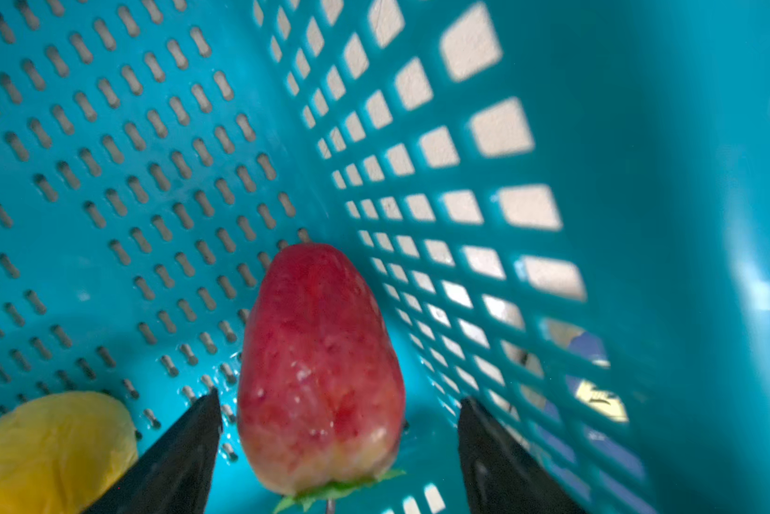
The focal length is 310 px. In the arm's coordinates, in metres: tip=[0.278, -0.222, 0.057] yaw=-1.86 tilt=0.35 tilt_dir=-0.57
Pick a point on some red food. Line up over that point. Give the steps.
Red food: pixel (320, 392)
Where the gripper would land: (336, 417)
Gap right in the image: about -0.005 m
Gap up in the image: about 0.012 m
Image right, in the arm's axes = (cos(yaw), sin(yaw)) = (cos(-1.86), sin(-1.86)) = (-0.285, -0.958)
Image up, in the arm's axes = (-sin(yaw), cos(yaw)) = (0.958, -0.285)
Move = gap right * image right + gap up * image up = -0.005 * (-0.285, -0.958) + 0.012 * (0.958, -0.285) = (0.013, 0.001) m
Target = tip + move = (0.278, -0.222) + (0.013, 0.001) = (0.291, -0.221) m
Distance to move = sqrt(0.013^2 + 0.001^2) = 0.013 m
Lined up before moving (within 0.02 m)? 0.013 < 0.02, so yes
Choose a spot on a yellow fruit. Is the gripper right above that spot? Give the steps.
Yellow fruit: pixel (35, 466)
Where the gripper would land: (336, 417)
Gap right in the image: about -0.086 m
Gap up in the image: about -0.011 m
Image right, in the arm's axes = (cos(yaw), sin(yaw)) = (cos(-1.86), sin(-1.86)) = (-0.285, -0.958)
Image up, in the arm's axes = (-sin(yaw), cos(yaw)) = (0.958, -0.285)
Move = gap right * image right + gap up * image up = -0.086 * (-0.285, -0.958) + (-0.011) * (0.958, -0.285) = (0.014, 0.086) m
Target = tip + move = (0.278, -0.222) + (0.014, 0.086) = (0.292, -0.136) m
Distance to move = sqrt(0.014^2 + 0.086^2) = 0.087 m
Lined up (within 0.02 m)? 0.087 >= 0.02, so no
